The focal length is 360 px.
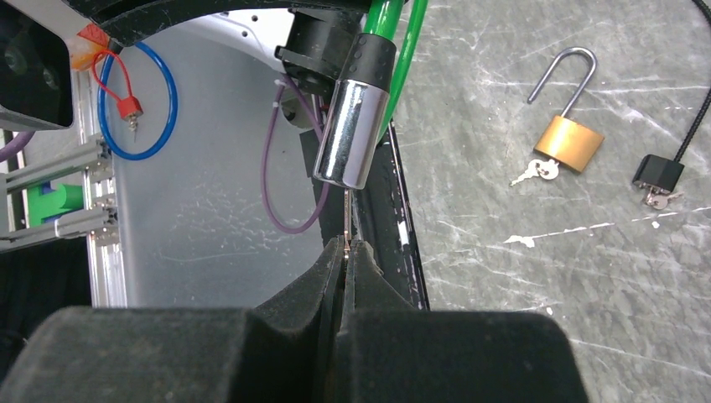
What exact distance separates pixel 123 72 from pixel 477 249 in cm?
66.4

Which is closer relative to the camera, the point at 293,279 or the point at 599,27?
the point at 599,27

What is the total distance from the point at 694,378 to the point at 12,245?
1057 mm

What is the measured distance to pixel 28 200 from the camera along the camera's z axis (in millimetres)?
728

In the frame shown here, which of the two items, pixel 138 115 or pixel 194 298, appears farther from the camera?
pixel 138 115

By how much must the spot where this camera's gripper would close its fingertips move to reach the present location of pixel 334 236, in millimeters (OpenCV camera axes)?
(-31, 31, 345)

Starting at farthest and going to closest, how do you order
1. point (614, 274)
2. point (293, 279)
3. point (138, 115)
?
point (138, 115) → point (293, 279) → point (614, 274)

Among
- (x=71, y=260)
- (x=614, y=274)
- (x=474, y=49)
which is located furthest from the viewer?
(x=71, y=260)

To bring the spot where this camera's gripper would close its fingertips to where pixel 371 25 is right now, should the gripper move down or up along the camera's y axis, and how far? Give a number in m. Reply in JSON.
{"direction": "up", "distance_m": 0.084}

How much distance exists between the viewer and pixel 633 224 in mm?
388

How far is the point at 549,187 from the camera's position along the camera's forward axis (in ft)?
1.369

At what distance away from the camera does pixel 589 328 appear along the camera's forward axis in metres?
0.395

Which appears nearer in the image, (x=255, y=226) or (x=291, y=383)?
(x=291, y=383)

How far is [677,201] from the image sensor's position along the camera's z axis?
37.7cm

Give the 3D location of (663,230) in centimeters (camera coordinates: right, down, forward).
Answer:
(31.8, 3.2, 37.9)

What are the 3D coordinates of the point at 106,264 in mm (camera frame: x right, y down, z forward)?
(-455, 116, 642)

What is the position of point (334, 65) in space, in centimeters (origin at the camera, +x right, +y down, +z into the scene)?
(-2.8, -13.7, 37.3)

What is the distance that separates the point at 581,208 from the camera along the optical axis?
405mm

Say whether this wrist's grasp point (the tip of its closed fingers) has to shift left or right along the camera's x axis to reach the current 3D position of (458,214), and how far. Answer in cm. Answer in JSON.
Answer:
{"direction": "right", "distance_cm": 12.4}

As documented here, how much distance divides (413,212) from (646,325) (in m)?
0.275

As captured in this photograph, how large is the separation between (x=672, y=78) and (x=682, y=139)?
6.7 centimetres

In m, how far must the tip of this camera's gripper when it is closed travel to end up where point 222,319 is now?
0.117

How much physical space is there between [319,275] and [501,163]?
0.387 m

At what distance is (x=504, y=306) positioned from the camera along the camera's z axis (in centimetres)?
42.5

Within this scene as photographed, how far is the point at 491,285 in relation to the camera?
0.431m

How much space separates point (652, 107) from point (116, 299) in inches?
32.61

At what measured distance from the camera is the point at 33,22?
0.147 m
